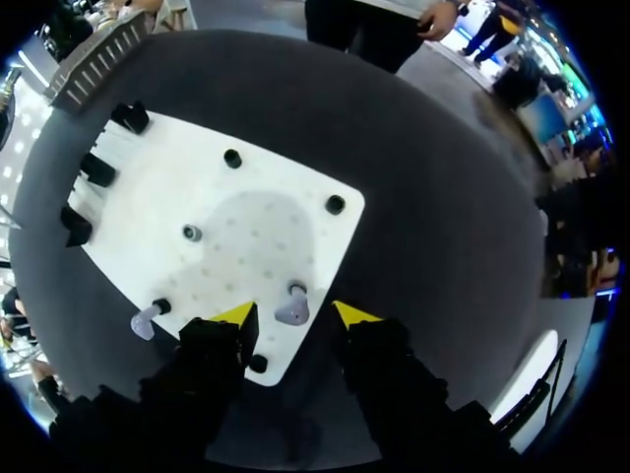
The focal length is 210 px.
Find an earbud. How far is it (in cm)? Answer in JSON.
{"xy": [290, 309], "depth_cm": 10.0}
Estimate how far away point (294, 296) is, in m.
0.112
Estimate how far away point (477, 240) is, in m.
0.154
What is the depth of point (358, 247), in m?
0.146
